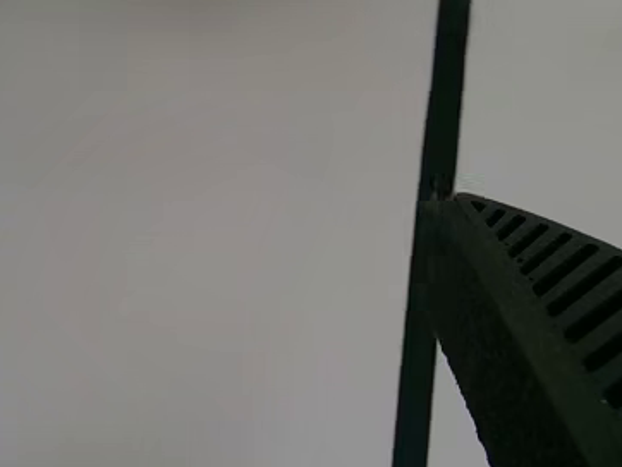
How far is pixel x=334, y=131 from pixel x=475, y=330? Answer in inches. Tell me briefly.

A string stretched from pixel x=334, y=131 to pixel x=475, y=330 would measure 11.2 in.

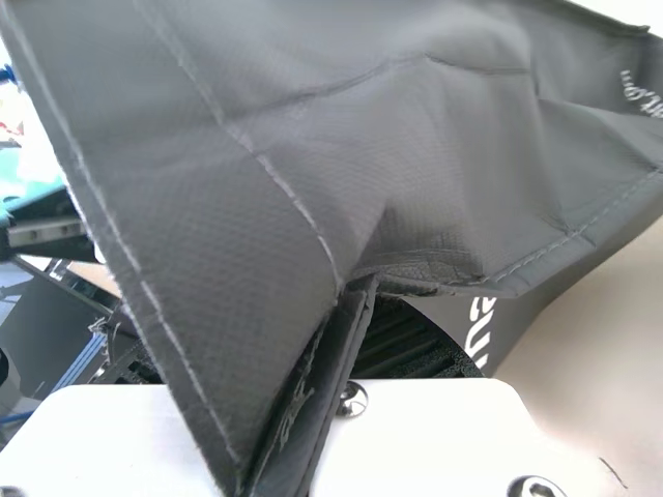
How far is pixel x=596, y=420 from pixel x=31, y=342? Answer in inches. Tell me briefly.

A string stretched from pixel x=596, y=420 to pixel x=31, y=342 would measure 31.7 in.

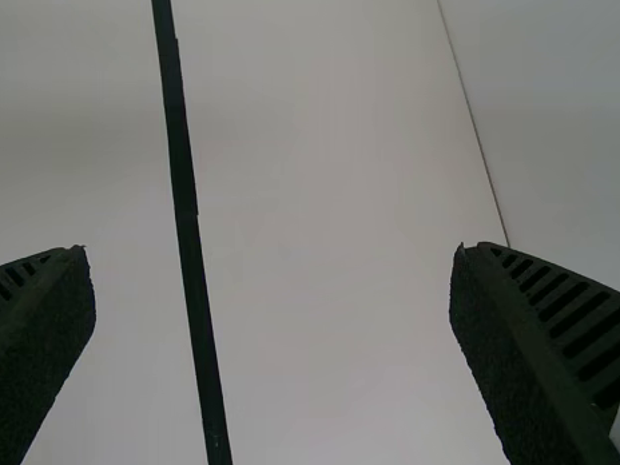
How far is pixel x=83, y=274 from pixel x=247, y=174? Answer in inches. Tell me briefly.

A string stretched from pixel x=83, y=274 to pixel x=247, y=174 would measure 14.5 in.

